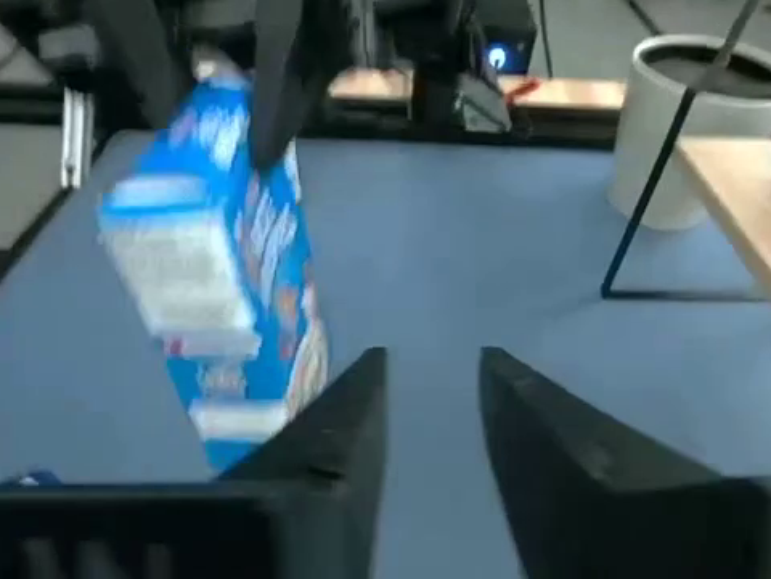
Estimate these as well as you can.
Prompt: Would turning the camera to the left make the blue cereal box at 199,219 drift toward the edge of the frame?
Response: No

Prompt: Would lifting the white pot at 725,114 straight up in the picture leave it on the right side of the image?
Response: Yes

